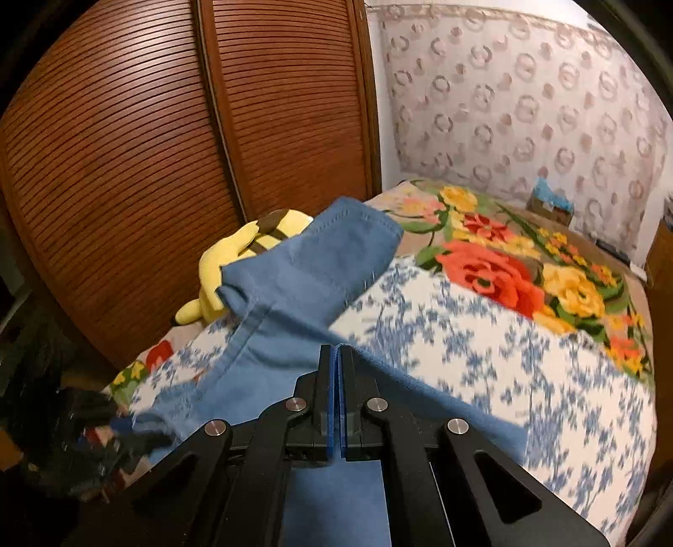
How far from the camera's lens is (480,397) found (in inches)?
8.84

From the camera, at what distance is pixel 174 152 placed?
550 millimetres

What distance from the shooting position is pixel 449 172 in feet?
5.707

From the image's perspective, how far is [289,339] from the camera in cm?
26.0

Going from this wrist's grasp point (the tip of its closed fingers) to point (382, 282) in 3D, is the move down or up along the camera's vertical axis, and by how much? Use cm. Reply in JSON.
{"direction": "up", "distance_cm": 4.3}

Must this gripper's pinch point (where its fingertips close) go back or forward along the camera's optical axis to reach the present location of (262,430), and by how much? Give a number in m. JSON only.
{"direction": "back", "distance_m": 0.063}

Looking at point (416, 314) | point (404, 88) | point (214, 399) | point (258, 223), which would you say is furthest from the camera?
point (404, 88)

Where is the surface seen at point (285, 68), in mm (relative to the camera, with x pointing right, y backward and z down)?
(-158, -634, -726)

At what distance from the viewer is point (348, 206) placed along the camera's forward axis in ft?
1.389

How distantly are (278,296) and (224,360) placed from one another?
101mm

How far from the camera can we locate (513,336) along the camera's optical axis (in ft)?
0.881

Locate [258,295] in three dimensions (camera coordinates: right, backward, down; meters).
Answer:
(-0.089, -0.303, 0.010)

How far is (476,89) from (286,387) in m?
1.982

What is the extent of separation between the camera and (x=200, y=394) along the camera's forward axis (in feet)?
0.761

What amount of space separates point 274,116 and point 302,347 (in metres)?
0.781

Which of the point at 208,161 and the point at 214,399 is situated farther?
the point at 208,161

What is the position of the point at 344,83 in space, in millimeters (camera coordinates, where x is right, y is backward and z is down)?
(46, -838, -838)

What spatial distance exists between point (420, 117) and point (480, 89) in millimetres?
541

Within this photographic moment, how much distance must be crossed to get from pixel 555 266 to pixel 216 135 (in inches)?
48.08

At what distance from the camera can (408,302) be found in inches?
13.25

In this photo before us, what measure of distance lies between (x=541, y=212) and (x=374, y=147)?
1107 millimetres

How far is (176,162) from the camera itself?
1.858 ft

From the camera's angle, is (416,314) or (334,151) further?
(334,151)

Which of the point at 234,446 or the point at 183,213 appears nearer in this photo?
the point at 234,446

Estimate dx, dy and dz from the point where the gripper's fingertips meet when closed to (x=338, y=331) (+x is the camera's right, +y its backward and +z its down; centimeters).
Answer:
(0.6, -18.4, 1.7)

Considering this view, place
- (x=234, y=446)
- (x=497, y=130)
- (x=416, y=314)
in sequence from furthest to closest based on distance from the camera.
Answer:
1. (x=497, y=130)
2. (x=416, y=314)
3. (x=234, y=446)

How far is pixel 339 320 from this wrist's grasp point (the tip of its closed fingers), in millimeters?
197
